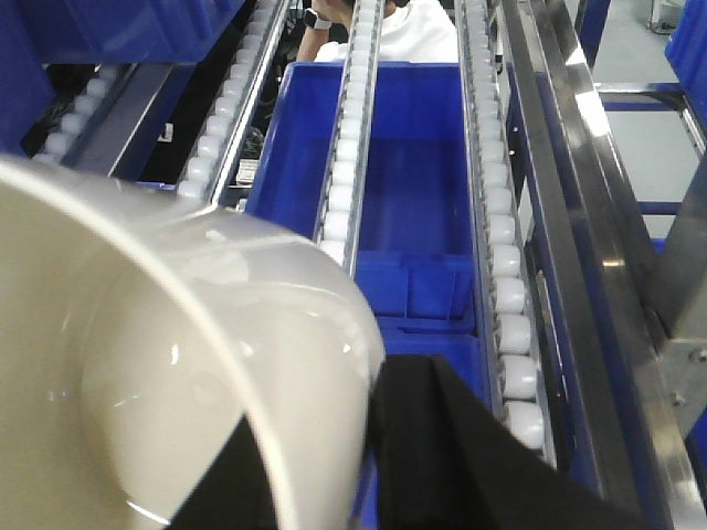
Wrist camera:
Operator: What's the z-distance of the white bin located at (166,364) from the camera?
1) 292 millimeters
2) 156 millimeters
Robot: 2
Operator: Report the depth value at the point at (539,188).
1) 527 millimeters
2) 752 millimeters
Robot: 1
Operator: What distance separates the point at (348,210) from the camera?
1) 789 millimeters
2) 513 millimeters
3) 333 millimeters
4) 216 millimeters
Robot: 2
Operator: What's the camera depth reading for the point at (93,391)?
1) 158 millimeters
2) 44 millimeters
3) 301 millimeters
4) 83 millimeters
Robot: 1
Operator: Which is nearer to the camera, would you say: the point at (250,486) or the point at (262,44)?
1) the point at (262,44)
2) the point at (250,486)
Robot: 2
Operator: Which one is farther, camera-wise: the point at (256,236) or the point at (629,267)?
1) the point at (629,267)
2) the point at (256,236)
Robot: 1
